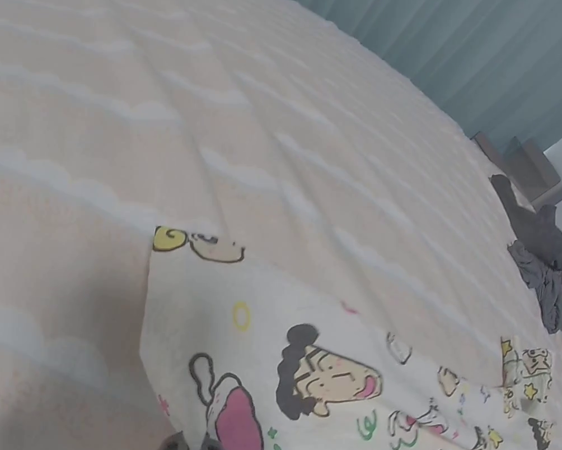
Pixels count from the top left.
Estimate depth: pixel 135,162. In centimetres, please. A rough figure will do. 15
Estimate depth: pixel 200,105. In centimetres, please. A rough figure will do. 22
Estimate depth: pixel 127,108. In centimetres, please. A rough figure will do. 18
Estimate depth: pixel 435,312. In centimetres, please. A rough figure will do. 25
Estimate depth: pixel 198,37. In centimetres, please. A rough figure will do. 30
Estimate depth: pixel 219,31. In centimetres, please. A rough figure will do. 35
